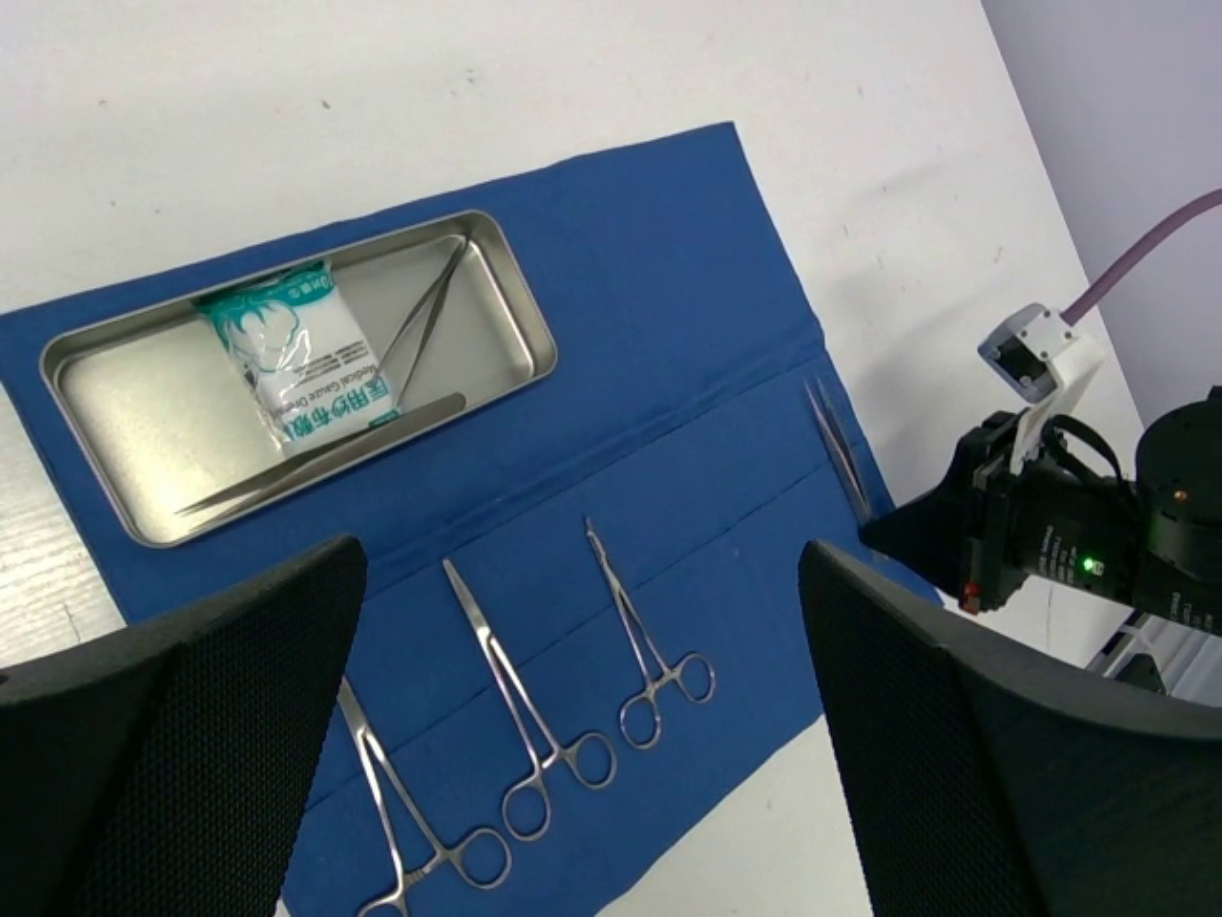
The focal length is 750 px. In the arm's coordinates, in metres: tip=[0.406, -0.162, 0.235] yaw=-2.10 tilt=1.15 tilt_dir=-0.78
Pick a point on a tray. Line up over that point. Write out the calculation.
Tray: pixel (128, 377)
Where the gripper would land: (362, 585)
Error right in the picture ≈ -0.102 m
Error up in the picture ≈ 0.081 m
Picture right, in the arm's axes = (cos(yaw), sin(yaw)) = (cos(-2.10), sin(-2.10)) = (-0.505, -0.863)
Picture up, in the arm's axes = (-sin(yaw), cos(yaw)) = (0.863, -0.505)
Move = error right · picture right + error up · picture up = -0.102 · (-0.505, -0.863) + 0.081 · (0.863, -0.505) = (0.121, 0.047) m
New position = tip + move = (0.406, -0.162) + (0.121, 0.047) = (0.527, -0.115) m
Distance to move = √(0.121² + 0.047²) = 0.130 m
Already lined up (within 0.02 m)? 0.130 ≥ 0.02, so no
